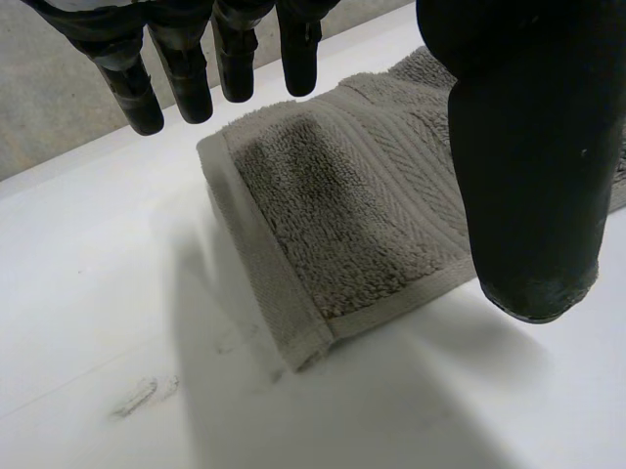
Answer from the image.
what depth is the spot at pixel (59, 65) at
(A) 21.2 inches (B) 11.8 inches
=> A
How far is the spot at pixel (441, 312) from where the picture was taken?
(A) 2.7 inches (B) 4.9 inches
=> B
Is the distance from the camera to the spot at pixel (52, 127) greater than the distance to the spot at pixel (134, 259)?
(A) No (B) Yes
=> B
